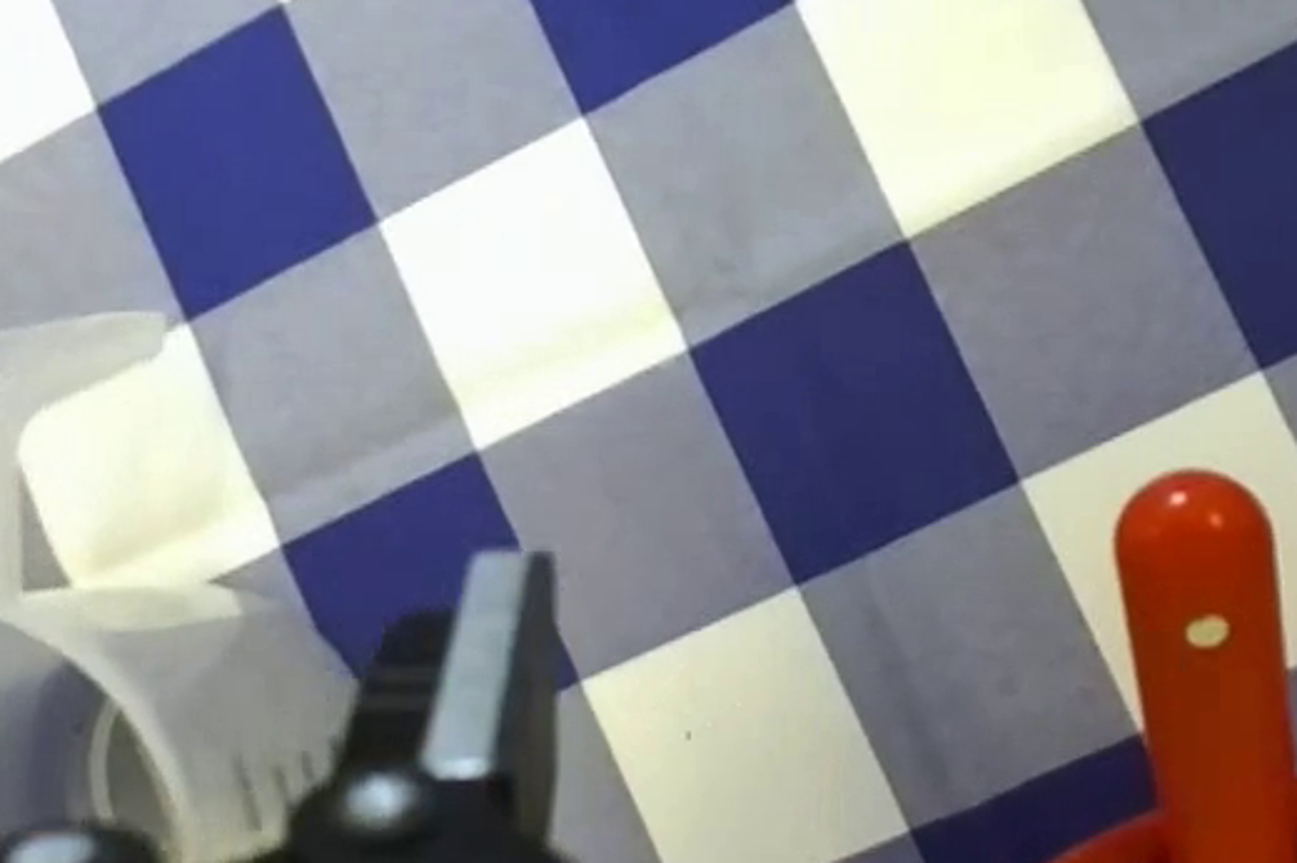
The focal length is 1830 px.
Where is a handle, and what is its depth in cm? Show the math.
Position in the image: (1193, 544)
Edge pixels: (1152, 767), (1293, 749)
Apparent span = sqrt((1293 - 1152)^2 + (767 - 749)^2) = 142 px
Actual span: about 1.6 cm
Depth = focal length * actual span / apparent span = 1830 * 1.6 / 142 = 20.6 cm
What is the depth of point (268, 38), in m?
0.326
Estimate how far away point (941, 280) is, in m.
0.298
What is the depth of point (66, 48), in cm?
33.5
